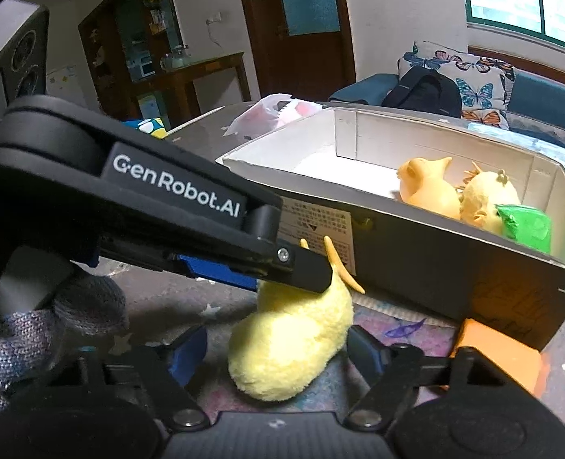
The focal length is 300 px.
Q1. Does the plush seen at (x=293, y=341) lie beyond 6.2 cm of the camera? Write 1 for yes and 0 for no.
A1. 1

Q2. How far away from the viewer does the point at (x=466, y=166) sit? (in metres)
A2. 0.281 m

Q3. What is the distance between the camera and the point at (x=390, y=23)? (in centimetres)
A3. 156.7 cm

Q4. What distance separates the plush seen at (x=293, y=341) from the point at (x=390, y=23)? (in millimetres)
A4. 2155 mm

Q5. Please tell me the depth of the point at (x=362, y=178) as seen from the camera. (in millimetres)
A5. 333 mm

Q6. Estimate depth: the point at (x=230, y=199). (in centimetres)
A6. 8.0 cm

